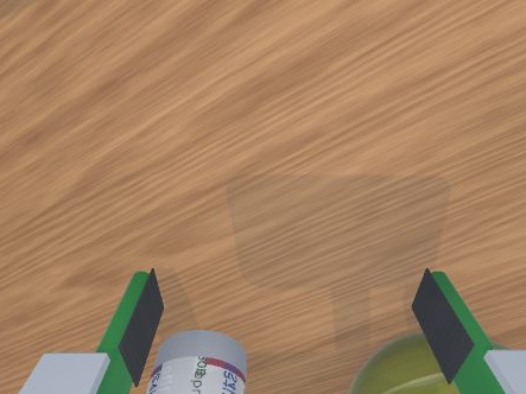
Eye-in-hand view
[request] sideways move needed to align with pixel [56, 292]? Use a full sentence.
[reply] The lateral shift required before the jaws line up with pixel [56, 292] is 10 centimeters left.
[request] What's the depth of pixel [233, 23] in this frame? Use a full sentence.
[reply] Pixel [233, 23] lies at roughly 9 centimeters from the camera.
[request] Please report the distance between the lens and pixel [56, 292]. Use a full sentence.
[reply] Measured from the camera, pixel [56, 292] is 14 centimeters away.
[request] right shift needed to reach pixel [233, 23]?
[reply] no
